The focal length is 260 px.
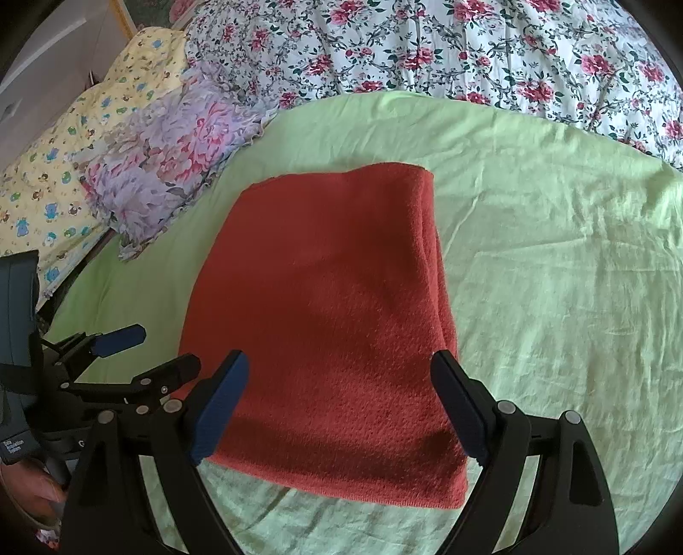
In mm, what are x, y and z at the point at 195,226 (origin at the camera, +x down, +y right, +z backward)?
(-89, -230, -372)

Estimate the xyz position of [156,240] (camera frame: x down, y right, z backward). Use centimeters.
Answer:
(-7.8, -34.3, -40.4)

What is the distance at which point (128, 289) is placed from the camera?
352 millimetres

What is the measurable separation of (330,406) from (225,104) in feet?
1.814

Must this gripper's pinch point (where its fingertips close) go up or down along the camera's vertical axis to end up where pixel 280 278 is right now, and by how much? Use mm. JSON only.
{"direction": "up", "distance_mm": 39}

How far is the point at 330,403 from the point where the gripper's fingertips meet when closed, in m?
0.040

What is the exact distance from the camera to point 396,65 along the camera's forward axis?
0.286 m

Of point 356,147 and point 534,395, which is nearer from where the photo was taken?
point 534,395

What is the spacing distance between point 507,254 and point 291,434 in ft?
0.727

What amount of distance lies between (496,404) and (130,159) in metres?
0.597

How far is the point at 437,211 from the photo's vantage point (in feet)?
0.789

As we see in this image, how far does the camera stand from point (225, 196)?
0.384 metres

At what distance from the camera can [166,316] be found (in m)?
0.284

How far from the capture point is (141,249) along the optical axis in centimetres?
40.7

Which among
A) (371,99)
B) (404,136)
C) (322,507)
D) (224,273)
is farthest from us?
(371,99)

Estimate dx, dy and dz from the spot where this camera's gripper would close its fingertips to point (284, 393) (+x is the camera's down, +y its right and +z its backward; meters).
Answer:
(0.035, -0.036, -0.028)

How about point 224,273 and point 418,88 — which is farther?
point 418,88

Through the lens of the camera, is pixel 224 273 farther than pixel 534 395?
Yes

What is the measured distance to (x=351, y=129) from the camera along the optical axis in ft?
1.115

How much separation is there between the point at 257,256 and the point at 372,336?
129 mm

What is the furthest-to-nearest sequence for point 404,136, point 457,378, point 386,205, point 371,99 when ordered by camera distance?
1. point 371,99
2. point 404,136
3. point 386,205
4. point 457,378

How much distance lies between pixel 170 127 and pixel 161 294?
0.335 metres

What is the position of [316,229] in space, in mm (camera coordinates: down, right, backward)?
(-46, -19, -225)

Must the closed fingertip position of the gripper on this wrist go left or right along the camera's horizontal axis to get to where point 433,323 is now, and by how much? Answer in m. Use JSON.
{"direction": "right", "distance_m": 0.053}

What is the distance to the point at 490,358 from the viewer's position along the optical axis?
0.527 ft

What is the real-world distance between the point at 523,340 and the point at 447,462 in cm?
11.2

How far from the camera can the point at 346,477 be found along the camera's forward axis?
12.2 centimetres
